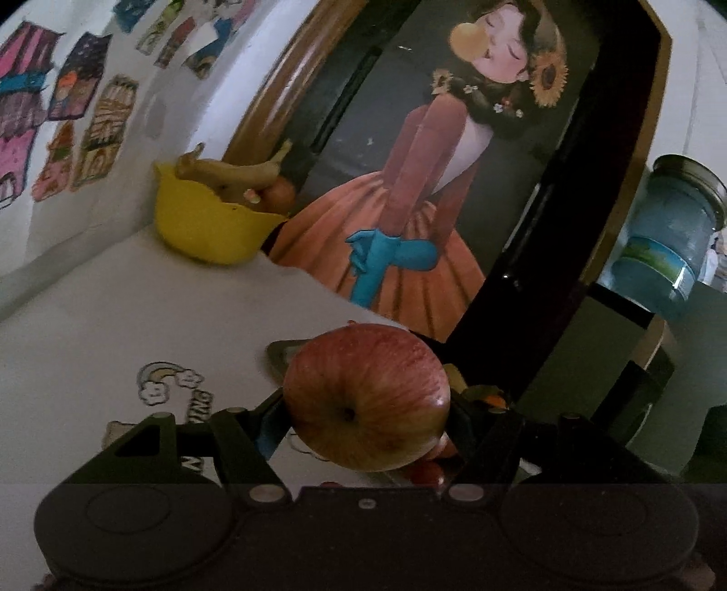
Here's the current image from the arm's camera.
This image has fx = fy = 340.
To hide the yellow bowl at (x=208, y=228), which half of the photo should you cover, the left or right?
left
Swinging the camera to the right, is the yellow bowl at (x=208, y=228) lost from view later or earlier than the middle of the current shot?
earlier
